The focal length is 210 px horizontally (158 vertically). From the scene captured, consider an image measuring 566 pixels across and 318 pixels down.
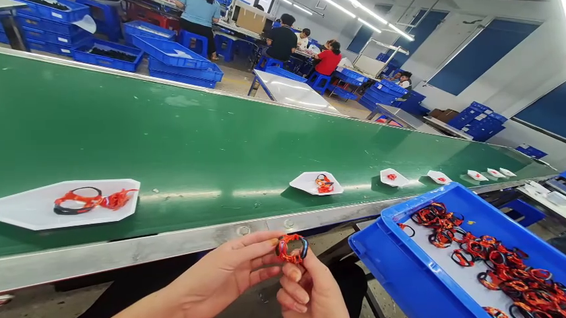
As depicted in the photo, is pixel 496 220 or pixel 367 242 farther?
pixel 496 220

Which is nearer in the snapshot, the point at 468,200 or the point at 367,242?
the point at 367,242

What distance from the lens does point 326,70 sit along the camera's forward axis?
3567 millimetres

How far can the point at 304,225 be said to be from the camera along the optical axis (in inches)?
15.33

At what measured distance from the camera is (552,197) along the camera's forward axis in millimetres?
1147

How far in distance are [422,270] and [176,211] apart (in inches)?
14.53

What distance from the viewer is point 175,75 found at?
6.989 feet

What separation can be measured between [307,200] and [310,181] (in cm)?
5.5

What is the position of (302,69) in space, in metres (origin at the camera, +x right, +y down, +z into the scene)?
(0.471, -2.765, 4.576)

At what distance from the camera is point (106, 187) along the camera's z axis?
329mm

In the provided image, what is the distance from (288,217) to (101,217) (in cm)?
26.0

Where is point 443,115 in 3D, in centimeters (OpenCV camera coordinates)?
(542.9, -194.8, 619.6)

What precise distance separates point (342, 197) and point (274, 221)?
0.204m

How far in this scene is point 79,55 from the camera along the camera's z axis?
209.7 cm

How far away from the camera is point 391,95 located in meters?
4.153

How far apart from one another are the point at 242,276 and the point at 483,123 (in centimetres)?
856.8

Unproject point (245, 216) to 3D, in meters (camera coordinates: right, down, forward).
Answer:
(-0.060, 0.127, 0.374)

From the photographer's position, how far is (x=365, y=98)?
445.3 centimetres

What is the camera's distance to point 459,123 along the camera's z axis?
19.507 feet

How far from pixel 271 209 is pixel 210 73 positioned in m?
2.464
